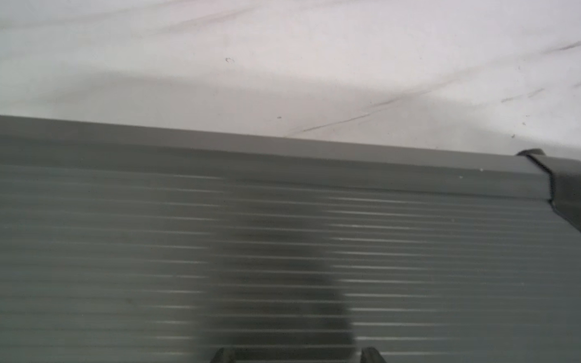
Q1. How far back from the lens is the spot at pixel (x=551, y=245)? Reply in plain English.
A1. It's 135 millimeters away.

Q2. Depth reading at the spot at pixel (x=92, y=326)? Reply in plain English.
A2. Roughly 97 millimeters.

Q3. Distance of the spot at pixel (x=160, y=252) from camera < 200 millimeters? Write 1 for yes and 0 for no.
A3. 1

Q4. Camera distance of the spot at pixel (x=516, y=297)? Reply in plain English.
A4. The depth is 124 millimeters.

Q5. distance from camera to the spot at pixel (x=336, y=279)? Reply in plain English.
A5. 119 millimeters or so.

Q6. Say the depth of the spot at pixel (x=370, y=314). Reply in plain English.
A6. Depth: 116 millimeters.

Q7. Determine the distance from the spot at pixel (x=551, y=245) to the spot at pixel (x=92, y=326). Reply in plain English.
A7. Straight line: 203 millimeters.

